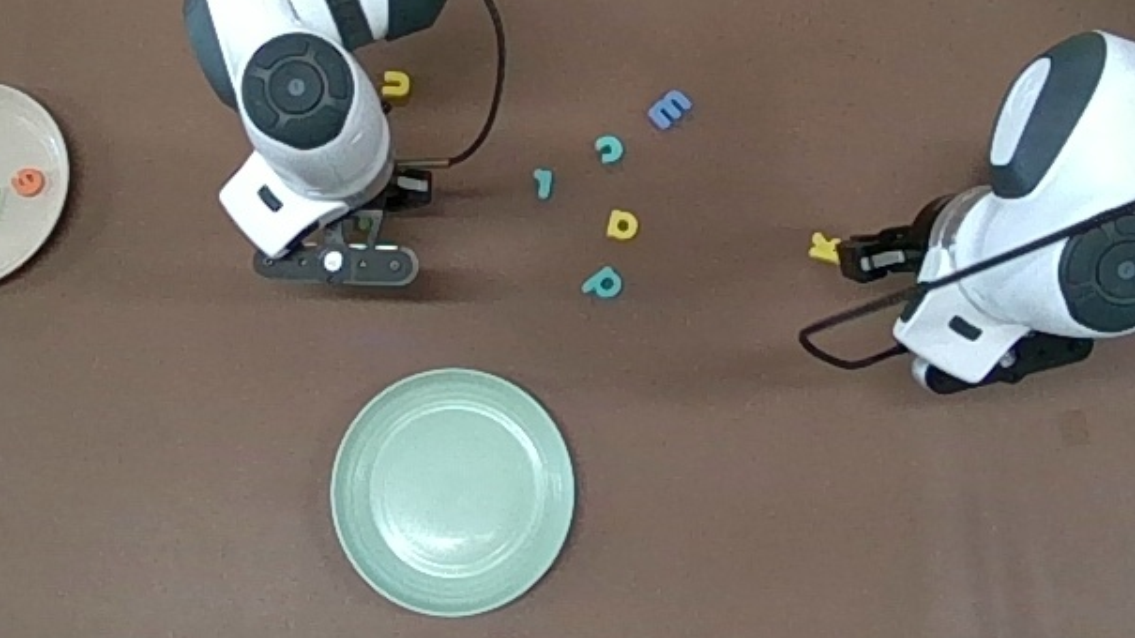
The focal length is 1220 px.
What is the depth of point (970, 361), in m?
0.80
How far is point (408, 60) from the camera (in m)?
1.16
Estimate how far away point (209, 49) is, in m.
0.79
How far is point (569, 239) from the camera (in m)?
1.10
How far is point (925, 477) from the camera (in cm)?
103.0
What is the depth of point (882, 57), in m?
1.16
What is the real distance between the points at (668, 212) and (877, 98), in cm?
23.0
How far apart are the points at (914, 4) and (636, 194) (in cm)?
33.4
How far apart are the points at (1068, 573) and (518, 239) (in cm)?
53.3
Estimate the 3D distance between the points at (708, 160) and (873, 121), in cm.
16.1
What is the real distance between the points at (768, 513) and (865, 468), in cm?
9.3
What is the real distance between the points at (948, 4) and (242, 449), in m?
0.78
